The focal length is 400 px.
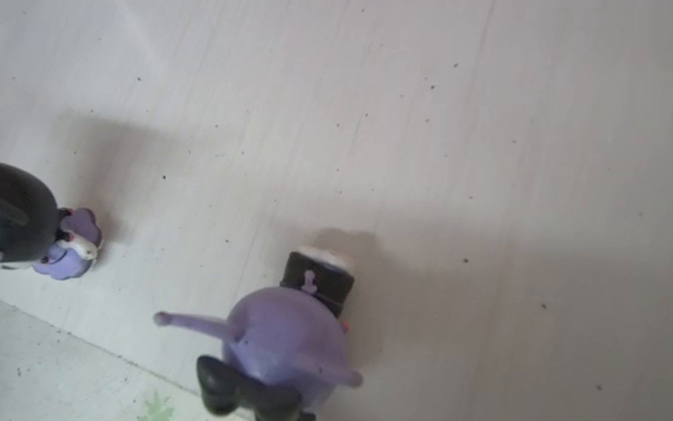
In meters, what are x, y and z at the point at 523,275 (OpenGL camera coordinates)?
(0.057, -0.020, -0.131)

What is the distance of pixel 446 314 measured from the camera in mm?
130

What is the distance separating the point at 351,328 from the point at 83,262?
4.11 inches

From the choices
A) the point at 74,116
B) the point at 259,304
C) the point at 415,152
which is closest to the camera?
the point at 259,304

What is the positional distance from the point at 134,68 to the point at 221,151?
0.065 m

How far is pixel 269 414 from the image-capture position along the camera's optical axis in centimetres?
9.1

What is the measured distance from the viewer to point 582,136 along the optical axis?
14.3 centimetres

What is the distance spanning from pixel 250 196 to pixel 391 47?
0.077 m

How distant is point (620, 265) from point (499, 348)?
0.042m

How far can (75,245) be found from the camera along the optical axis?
140 millimetres

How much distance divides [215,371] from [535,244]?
103 millimetres

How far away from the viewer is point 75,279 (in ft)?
0.508

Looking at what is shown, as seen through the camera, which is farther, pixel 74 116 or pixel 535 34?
pixel 74 116

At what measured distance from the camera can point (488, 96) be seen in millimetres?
152

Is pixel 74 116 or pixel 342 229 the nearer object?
pixel 342 229

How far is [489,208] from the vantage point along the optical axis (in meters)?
0.139

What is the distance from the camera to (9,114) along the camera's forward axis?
0.191 metres

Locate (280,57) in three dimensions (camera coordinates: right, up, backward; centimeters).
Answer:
(-2.4, 5.9, -17.3)

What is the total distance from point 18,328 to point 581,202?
0.295 meters

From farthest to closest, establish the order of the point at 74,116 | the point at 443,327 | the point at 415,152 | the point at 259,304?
1. the point at 74,116
2. the point at 415,152
3. the point at 443,327
4. the point at 259,304

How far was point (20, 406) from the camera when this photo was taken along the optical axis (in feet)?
0.684

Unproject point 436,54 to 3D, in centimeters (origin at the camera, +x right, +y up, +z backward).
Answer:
(3.6, 5.3, -16.1)
